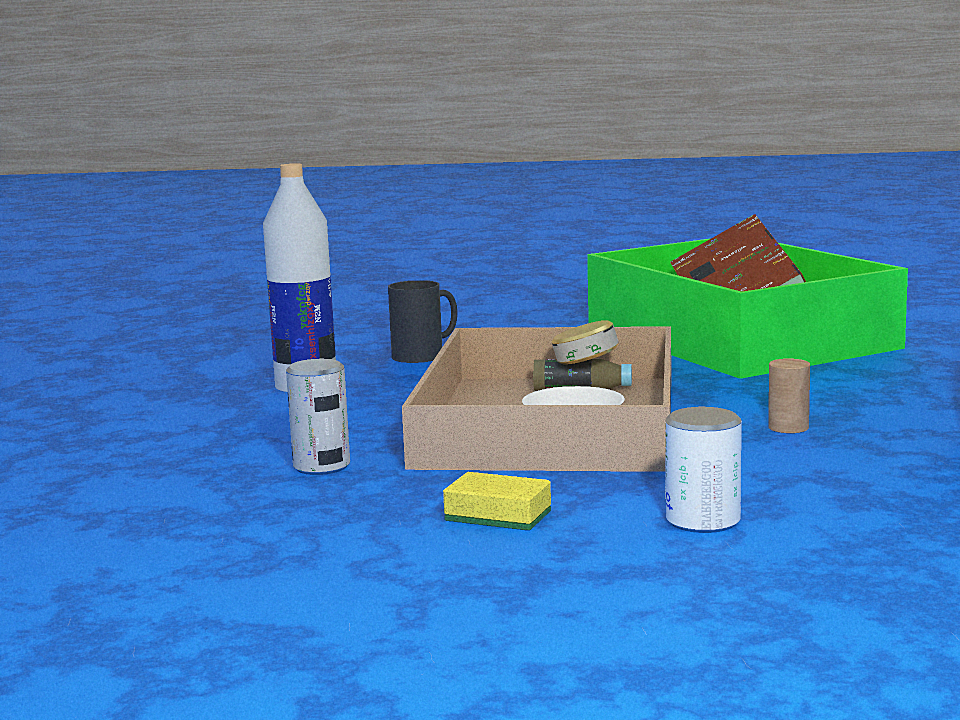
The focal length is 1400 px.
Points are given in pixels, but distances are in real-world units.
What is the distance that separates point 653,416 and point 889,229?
1.764 meters

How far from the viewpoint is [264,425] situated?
5.893 ft

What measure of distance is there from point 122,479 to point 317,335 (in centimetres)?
41.7

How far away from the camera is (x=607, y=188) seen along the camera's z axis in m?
4.006

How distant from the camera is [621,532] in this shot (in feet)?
4.541

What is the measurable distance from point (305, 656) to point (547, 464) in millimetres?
502

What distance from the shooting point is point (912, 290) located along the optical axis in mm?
2464

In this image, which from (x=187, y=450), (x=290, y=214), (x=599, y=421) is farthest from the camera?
(x=290, y=214)

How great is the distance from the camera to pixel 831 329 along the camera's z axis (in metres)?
1.989

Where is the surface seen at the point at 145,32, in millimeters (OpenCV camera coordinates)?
(-1156, -1132, 4841)

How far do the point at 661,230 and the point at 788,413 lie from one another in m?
1.594

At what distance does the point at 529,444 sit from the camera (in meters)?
1.573

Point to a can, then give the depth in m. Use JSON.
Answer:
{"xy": [585, 342], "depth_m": 1.816}

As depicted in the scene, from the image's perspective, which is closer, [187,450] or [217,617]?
[217,617]

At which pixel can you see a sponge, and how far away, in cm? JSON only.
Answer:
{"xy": [497, 500], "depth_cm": 140.3}

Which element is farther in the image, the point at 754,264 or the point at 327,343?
the point at 754,264

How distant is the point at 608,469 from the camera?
1567mm

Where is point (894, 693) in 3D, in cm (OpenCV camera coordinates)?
(30.9, 24.9, 104.4)

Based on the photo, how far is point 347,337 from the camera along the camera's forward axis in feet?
7.450
